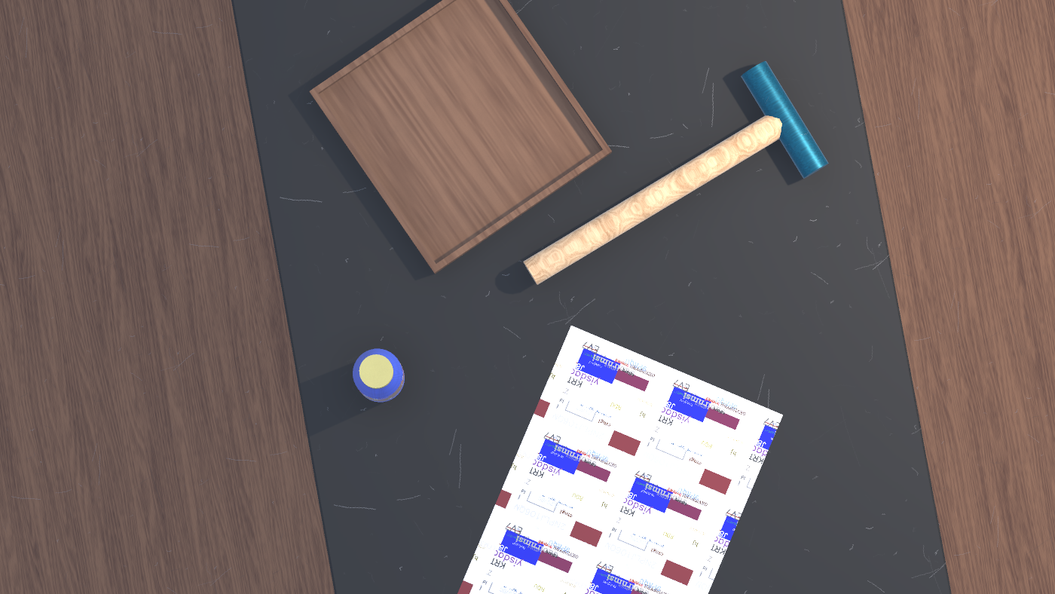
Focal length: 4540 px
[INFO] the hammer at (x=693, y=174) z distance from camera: 4.13 meters.
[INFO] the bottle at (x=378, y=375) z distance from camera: 4.04 meters.
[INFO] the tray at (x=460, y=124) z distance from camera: 4.16 meters.
